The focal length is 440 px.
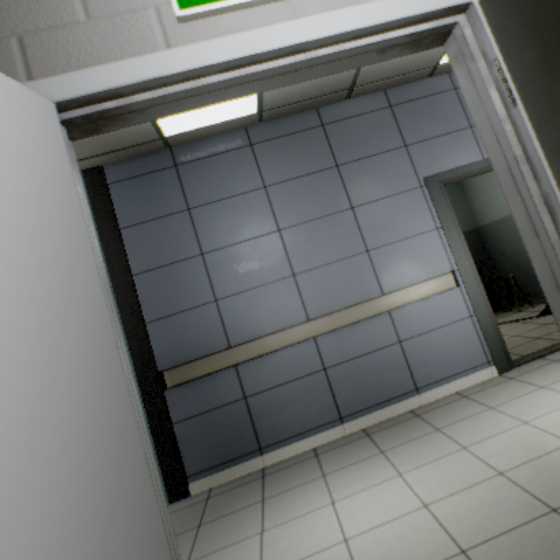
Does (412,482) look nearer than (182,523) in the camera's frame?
Yes

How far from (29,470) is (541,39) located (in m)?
1.50

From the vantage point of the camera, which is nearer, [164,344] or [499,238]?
[164,344]

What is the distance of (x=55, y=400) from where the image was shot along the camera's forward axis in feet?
3.05

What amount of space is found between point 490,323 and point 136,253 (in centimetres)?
369

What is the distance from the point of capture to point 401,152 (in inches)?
182

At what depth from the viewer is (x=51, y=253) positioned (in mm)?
1031

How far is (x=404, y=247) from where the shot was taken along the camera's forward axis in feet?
14.9

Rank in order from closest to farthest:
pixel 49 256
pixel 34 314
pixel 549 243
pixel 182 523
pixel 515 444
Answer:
pixel 34 314
pixel 49 256
pixel 549 243
pixel 515 444
pixel 182 523

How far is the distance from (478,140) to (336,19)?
4.05m

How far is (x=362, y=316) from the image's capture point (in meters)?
4.44

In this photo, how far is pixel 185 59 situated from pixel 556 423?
10.7 feet

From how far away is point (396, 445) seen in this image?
3.69 m

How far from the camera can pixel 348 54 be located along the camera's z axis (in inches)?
53.7

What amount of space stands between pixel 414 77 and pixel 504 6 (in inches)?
149

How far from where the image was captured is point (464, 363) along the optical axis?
4.49 metres

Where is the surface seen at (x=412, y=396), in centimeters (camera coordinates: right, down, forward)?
(135, 114, 446)

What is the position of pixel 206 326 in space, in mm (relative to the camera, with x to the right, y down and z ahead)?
(-705, 428, 4451)

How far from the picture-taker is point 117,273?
14.6ft

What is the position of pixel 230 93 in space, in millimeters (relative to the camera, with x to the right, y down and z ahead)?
(-165, -641, 1449)

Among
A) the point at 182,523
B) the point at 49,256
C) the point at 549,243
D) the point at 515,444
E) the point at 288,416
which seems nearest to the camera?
the point at 49,256

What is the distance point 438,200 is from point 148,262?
3096 mm

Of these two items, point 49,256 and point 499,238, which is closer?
point 49,256
